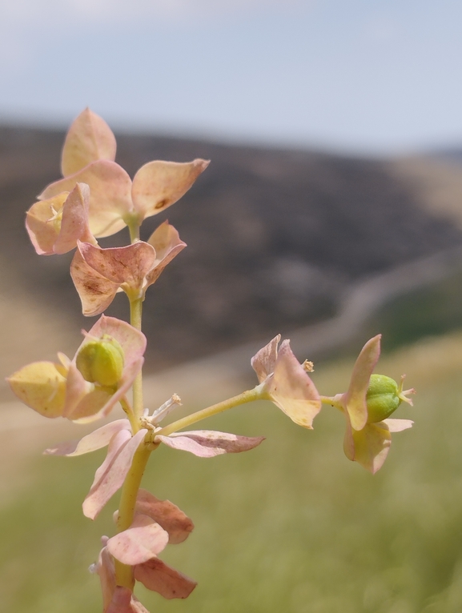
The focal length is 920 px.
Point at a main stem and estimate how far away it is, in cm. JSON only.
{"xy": [136, 462], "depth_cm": 7.3}
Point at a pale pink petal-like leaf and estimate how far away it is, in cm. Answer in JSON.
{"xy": [210, 442], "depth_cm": 7.3}
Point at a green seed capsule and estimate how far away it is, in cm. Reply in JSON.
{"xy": [101, 361], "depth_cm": 6.8}
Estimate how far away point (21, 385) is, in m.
0.07
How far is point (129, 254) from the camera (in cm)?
7.4
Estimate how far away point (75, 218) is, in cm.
7.4
